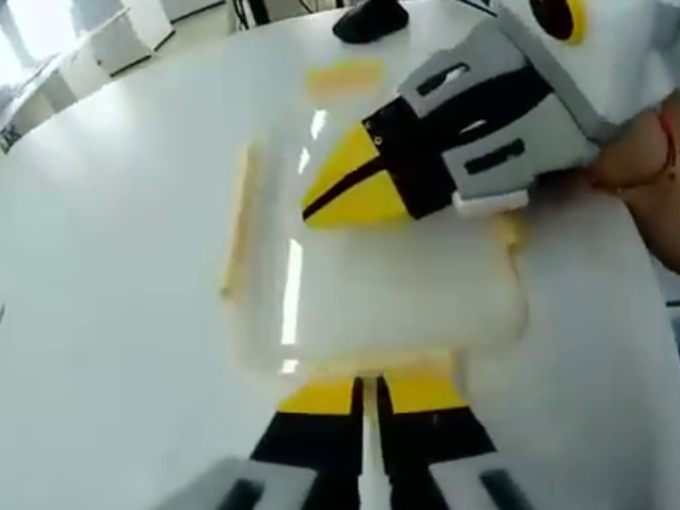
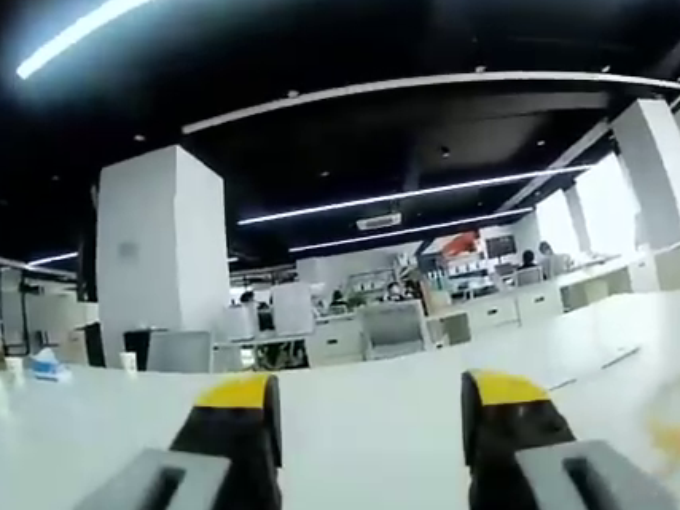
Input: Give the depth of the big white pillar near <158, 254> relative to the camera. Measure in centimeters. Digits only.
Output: 265.3
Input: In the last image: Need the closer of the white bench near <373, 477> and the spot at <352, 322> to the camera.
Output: white bench near <373, 477>
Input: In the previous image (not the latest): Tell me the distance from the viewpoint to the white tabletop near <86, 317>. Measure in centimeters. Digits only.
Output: 19.2
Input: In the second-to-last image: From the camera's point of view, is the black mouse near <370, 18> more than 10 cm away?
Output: Yes
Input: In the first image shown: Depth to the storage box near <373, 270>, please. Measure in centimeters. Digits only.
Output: 16.5
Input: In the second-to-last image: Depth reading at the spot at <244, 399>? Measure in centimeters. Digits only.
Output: 14.5
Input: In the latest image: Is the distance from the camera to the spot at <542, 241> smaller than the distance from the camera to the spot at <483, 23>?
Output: No
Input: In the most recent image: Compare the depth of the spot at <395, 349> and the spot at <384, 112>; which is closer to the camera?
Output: spot at <395, 349>
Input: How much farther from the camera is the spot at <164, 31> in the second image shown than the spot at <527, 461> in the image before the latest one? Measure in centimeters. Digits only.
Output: 169.2
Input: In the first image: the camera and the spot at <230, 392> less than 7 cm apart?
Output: No
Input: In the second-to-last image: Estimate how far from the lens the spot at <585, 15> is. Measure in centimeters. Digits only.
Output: 5.8
